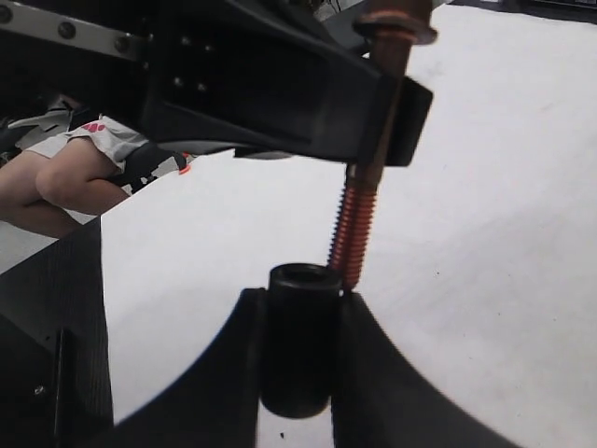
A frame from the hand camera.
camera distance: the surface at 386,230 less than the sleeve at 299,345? no
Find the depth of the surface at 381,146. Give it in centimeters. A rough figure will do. 11 centimeters
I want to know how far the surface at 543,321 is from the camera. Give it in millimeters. 275 millimeters
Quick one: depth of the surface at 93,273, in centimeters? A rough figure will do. 54 centimeters
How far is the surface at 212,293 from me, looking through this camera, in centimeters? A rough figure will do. 42 centimeters
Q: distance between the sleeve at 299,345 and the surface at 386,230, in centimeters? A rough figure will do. 29 centimeters
